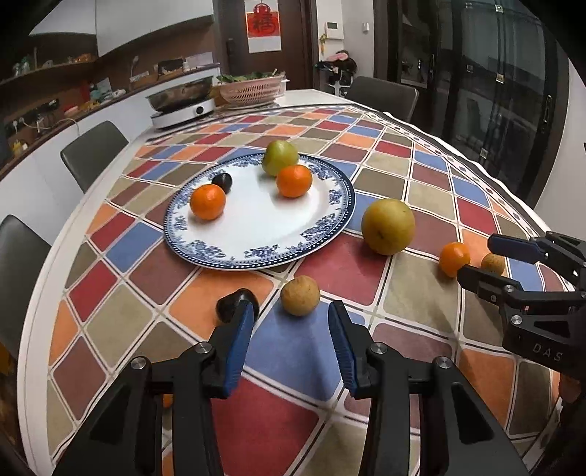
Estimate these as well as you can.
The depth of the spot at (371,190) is 10.4in.
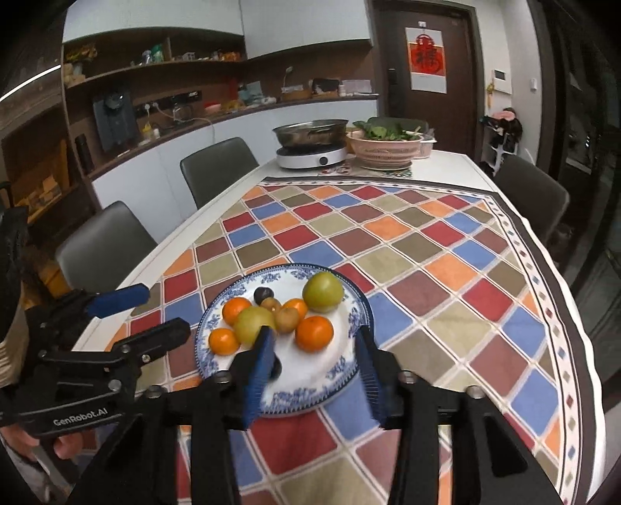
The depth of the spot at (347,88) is 62.9in.
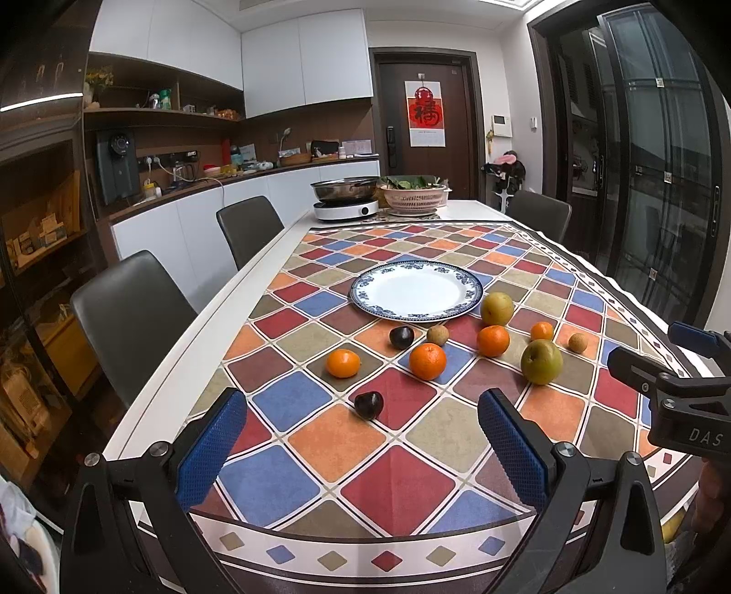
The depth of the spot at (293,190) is 79.9in.
